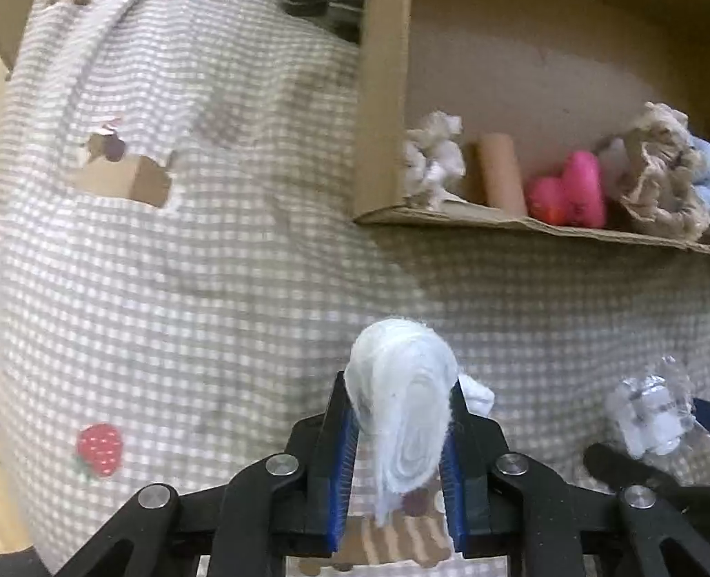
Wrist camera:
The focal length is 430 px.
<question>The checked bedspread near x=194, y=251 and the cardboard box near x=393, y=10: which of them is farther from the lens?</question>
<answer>The checked bedspread.</answer>
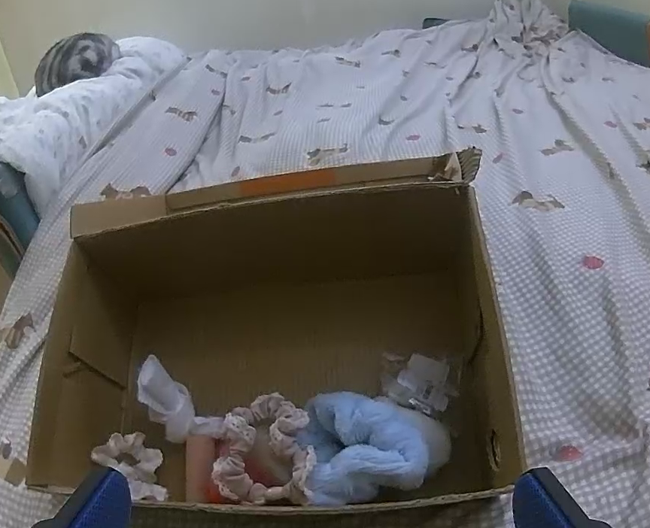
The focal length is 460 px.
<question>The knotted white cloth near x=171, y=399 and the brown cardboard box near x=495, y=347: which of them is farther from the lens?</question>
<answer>The knotted white cloth.</answer>
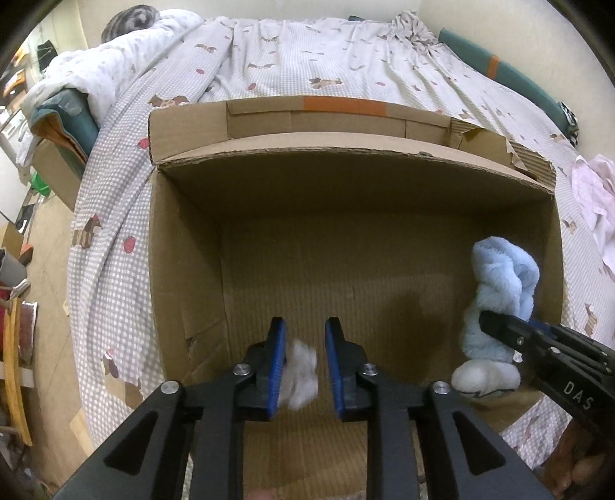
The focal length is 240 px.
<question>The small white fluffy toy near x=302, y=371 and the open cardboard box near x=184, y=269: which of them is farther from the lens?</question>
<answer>The small white fluffy toy.</answer>
